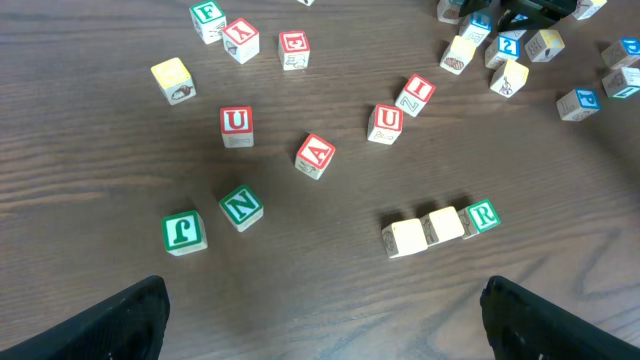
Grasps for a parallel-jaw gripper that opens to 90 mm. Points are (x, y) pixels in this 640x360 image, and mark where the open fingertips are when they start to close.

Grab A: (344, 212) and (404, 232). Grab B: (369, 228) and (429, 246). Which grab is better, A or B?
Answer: B

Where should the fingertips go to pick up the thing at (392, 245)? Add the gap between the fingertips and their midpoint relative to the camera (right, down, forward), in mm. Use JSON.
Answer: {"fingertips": [[391, 218], [405, 265]], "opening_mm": 48, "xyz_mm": [76, 60, 323]}

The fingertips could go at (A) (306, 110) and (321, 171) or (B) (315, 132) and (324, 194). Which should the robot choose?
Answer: B

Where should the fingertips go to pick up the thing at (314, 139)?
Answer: [[292, 148], [334, 175]]

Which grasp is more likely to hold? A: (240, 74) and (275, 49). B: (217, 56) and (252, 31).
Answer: B

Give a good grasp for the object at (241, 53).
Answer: [[211, 57], [271, 40]]

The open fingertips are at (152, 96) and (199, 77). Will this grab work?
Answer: Yes

